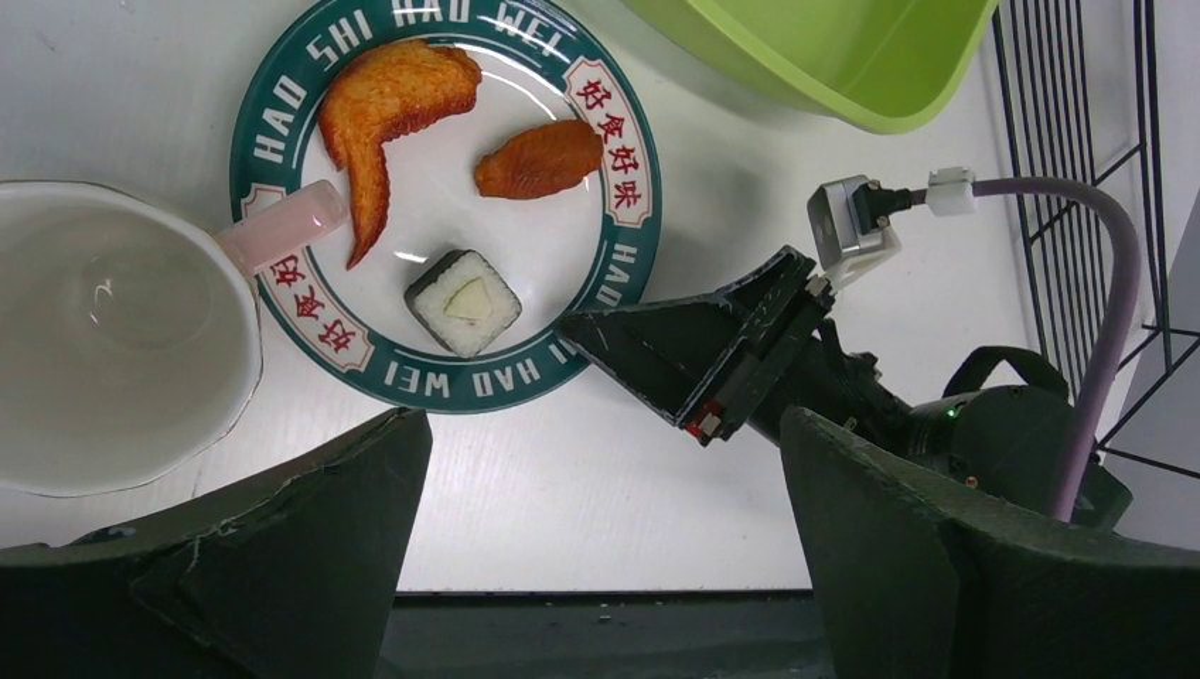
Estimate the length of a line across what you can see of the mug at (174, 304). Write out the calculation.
True size: about 7.0 cm
Edge pixels: (174, 216), (175, 466)
Size in the image = sqrt((175 - 174)^2 + (466 - 216)^2) = 250 px
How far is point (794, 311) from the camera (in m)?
0.280
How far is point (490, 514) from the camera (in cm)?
34.5
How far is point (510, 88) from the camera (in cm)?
29.9
